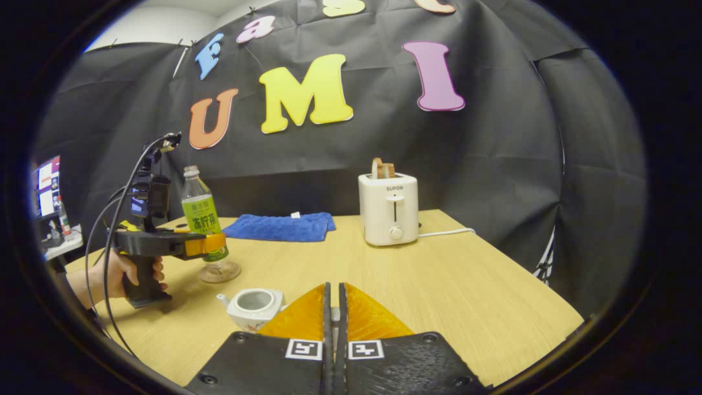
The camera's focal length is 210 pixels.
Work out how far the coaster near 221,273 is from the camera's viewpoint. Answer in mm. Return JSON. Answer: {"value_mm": 326}
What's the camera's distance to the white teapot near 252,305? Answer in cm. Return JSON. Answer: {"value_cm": 19.3}
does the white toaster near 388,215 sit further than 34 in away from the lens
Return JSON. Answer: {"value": false}
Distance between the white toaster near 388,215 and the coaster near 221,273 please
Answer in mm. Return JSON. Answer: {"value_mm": 370}
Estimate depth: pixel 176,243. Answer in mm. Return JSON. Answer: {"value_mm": 196}
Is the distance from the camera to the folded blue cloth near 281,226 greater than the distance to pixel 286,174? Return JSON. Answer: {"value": false}
